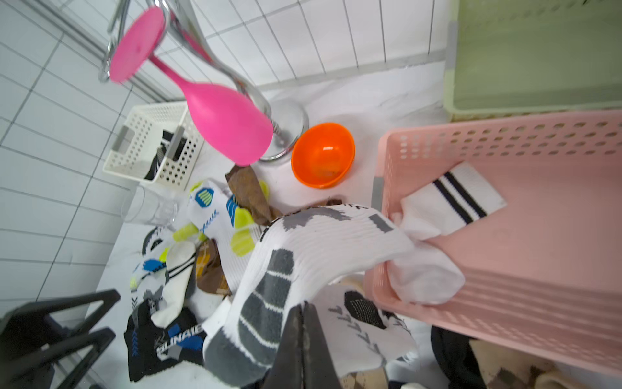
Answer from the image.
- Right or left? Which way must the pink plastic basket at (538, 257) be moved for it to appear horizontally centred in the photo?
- left
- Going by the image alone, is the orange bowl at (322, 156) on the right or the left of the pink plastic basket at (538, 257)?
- left
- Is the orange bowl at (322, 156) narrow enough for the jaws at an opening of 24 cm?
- yes
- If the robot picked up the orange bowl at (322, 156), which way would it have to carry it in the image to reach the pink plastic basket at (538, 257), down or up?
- down
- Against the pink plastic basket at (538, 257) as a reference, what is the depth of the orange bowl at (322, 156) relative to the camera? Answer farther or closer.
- farther
